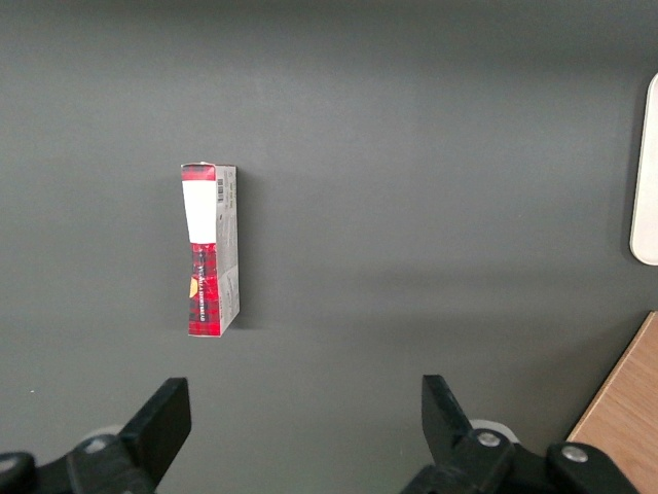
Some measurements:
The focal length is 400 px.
> From point (558, 112), how far is point (573, 453) (mm)? A rough figure will do.
526 mm
> depth check: point (573, 453) beyond point (623, 195)?
nope
> please estimate depth for point (358, 408)
Measure in mm. A rough figure will do.
590 mm
> Determine whether point (558, 112) is positioned at a distance of less than 800 mm from the camera.
yep
> Out of point (586, 46) and point (567, 449), which is closer in?
point (567, 449)
> Camera distance of point (118, 109) (mm)? A rough figure will do.
503 mm
> For the log: distance between point (623, 195) and point (358, 408) (mm)? A rough figure will do.
469 mm
> Point (586, 46) to point (118, 109), how far (mm)? A rough figure will do.
591 mm
